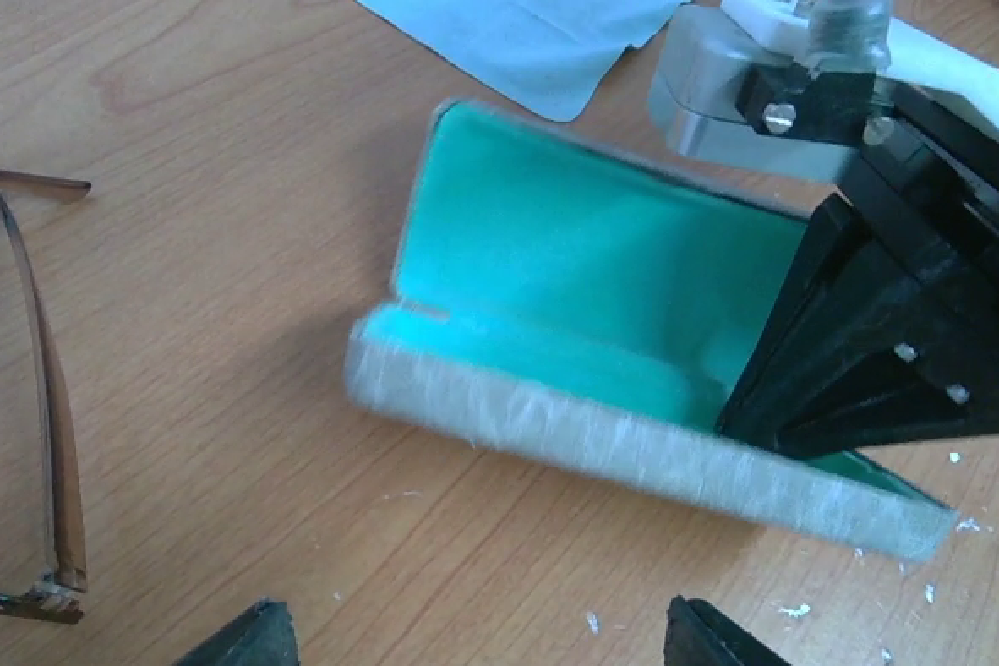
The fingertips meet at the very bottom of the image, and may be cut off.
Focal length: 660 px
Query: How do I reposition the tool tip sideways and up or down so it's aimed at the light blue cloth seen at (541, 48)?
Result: Slide 2.7 cm to the right and 9.2 cm up.
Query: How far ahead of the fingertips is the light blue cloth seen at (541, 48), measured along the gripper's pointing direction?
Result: It's 26.1 cm.
